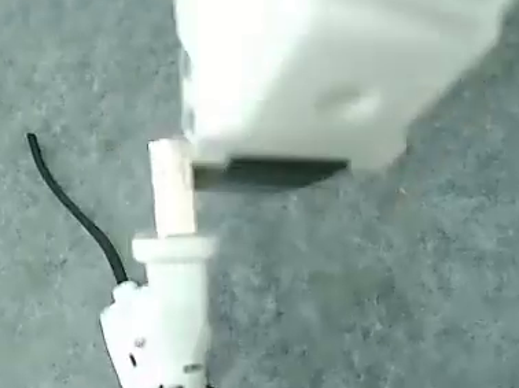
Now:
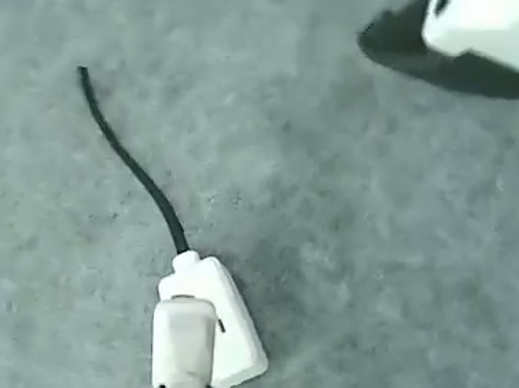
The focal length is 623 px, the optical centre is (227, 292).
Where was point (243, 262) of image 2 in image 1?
hidden
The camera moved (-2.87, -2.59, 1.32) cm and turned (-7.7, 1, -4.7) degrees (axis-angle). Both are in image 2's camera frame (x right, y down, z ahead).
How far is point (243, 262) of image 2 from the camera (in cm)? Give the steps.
Same point in image 1: hidden, so can't triangulate
Depth by eye ~ 23.8 cm
